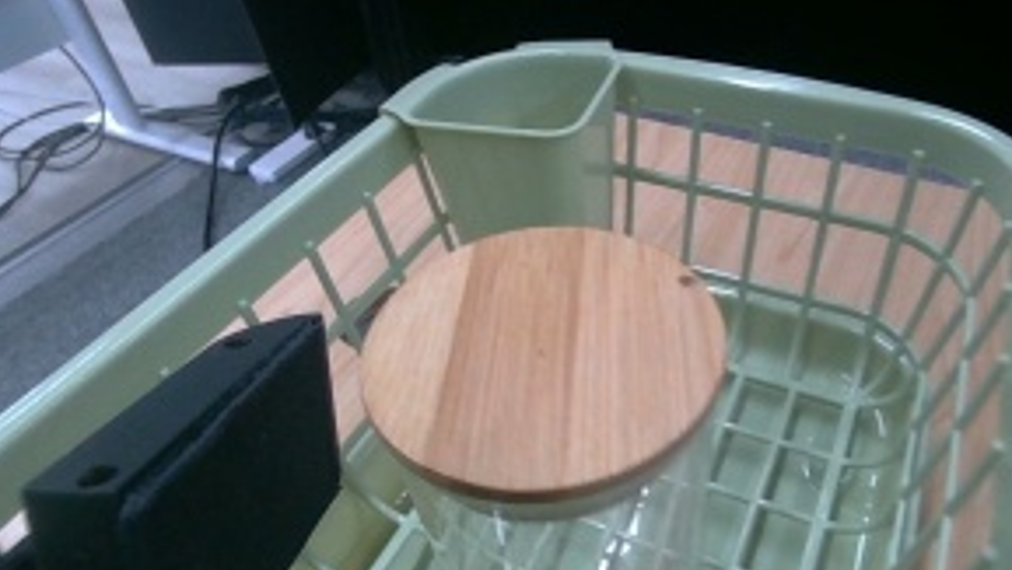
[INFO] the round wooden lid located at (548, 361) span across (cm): 7
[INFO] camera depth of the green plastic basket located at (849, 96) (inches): 11
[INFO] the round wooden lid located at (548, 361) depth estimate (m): 0.14
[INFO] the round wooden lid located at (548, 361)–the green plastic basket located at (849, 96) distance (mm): 192
